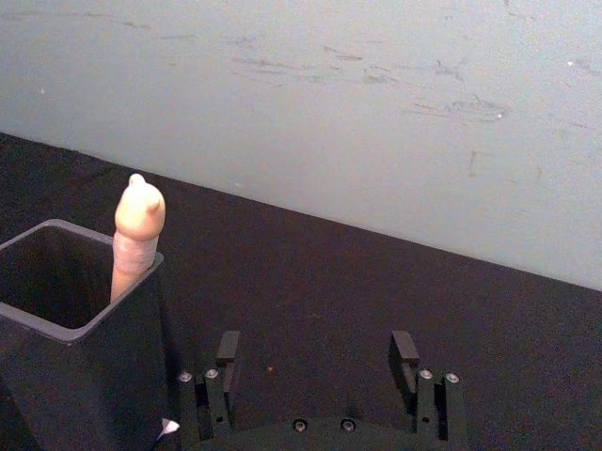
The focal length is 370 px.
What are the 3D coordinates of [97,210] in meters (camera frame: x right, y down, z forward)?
(-0.216, -0.016, 0.394)

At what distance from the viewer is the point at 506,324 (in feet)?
1.069

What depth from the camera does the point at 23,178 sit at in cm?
43.2

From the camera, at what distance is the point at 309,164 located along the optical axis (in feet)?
1.382

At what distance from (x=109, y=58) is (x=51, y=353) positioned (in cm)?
41.3

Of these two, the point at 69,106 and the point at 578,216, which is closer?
the point at 578,216

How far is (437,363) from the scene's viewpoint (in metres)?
0.283

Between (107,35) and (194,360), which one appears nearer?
(194,360)

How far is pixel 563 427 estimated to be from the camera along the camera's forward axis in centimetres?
25.2

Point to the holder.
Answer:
(66, 319)

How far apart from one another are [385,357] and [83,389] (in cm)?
20.9

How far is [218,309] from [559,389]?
10.54 inches

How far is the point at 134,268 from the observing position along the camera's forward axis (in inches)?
5.65

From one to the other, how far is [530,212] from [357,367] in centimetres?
24.9

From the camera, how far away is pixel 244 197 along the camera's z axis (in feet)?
1.493

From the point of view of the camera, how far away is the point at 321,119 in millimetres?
392

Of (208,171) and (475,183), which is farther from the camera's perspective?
(208,171)

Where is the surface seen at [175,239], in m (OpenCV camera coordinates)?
(-0.123, 0.013, 0.369)
